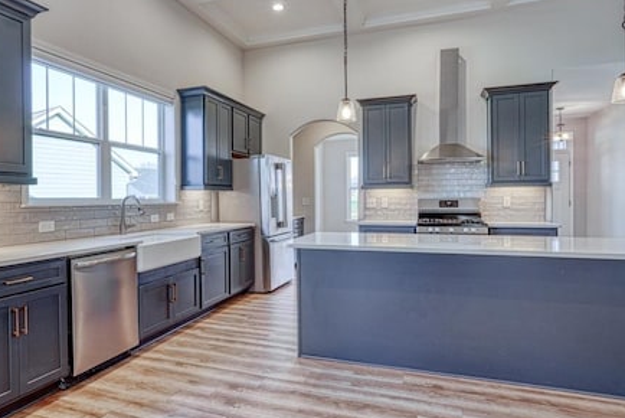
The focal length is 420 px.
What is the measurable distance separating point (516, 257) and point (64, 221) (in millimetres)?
3413

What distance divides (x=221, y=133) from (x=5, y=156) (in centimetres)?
291

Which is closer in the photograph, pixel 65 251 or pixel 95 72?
pixel 65 251

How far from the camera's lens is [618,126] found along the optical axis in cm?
718

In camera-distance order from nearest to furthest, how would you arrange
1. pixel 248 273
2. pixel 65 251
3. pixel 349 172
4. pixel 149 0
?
pixel 65 251 → pixel 149 0 → pixel 248 273 → pixel 349 172

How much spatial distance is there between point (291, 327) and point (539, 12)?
4.85 metres

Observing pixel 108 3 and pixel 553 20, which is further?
pixel 553 20

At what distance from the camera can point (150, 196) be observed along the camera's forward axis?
4.55 meters

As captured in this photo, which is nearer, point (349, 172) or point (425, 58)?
point (425, 58)

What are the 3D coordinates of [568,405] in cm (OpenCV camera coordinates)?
(150, 116, 265)

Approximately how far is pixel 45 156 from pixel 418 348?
3.23 m

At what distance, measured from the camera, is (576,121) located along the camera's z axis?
28.0ft

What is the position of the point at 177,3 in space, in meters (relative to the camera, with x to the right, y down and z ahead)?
(-1.62, -2.45, 4.88)

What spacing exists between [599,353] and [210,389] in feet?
8.05

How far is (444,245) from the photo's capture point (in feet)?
9.59

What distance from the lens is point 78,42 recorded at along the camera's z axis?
3.46 meters

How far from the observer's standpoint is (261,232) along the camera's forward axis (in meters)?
5.41

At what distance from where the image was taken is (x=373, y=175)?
5700 millimetres

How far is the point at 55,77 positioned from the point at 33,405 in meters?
2.50

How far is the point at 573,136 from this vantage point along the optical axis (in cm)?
848

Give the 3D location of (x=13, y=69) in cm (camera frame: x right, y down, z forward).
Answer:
(-192, -89, 255)

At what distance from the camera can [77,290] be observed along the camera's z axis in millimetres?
2677

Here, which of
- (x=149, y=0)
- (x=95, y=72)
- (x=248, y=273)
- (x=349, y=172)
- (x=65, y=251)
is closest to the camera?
(x=65, y=251)
